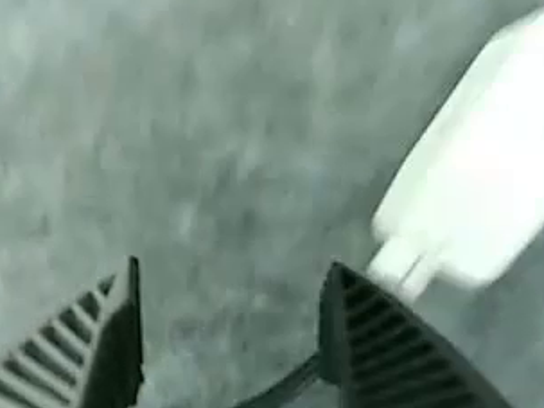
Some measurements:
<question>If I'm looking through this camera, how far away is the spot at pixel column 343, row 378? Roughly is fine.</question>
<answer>0.10 m</answer>
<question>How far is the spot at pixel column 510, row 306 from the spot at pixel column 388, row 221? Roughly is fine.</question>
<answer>0.03 m</answer>
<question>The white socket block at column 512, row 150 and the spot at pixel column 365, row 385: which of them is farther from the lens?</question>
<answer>the white socket block at column 512, row 150</answer>
